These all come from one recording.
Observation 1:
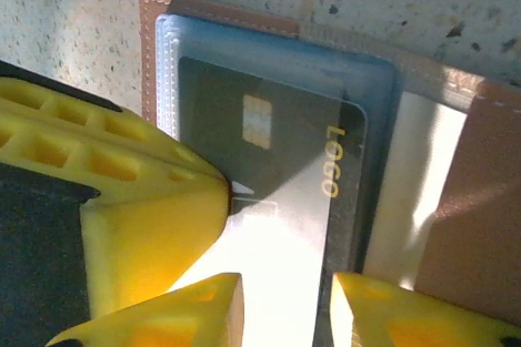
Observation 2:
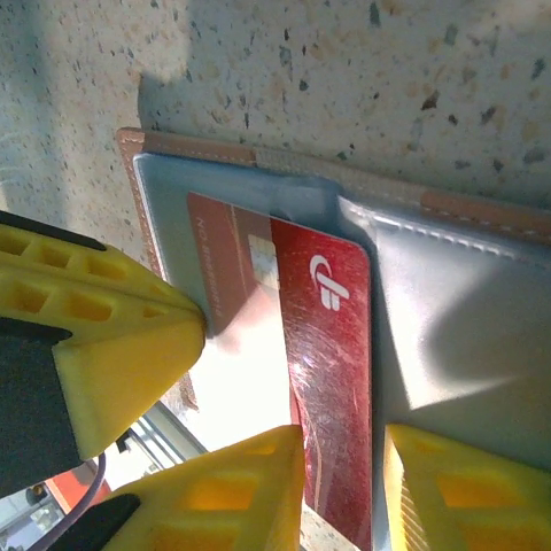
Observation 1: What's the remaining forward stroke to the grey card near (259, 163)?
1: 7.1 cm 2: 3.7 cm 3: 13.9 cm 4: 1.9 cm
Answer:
4
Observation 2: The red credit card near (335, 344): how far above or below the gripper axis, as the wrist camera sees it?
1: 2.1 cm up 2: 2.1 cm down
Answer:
1
